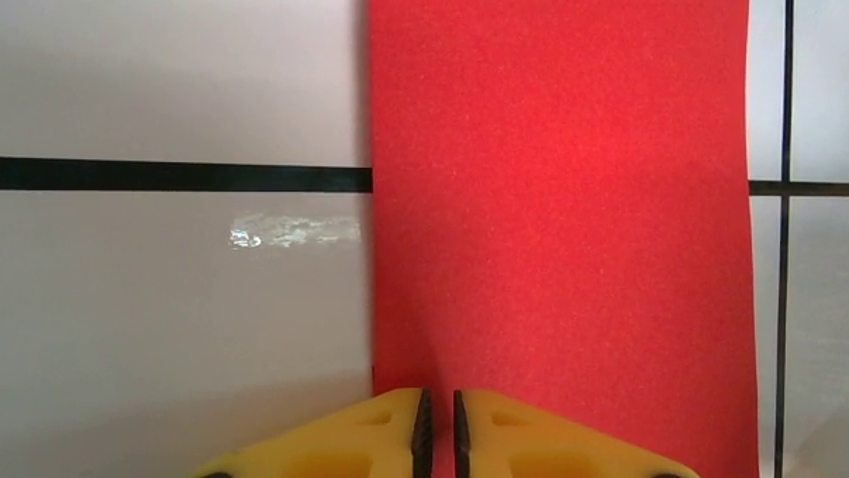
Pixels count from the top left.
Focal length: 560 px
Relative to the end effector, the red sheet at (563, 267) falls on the right.
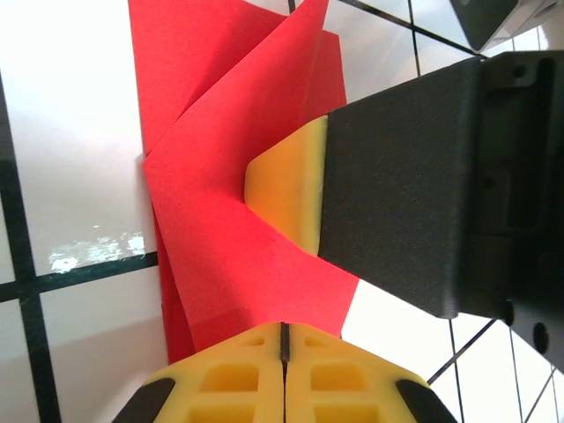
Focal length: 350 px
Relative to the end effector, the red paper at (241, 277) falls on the left.
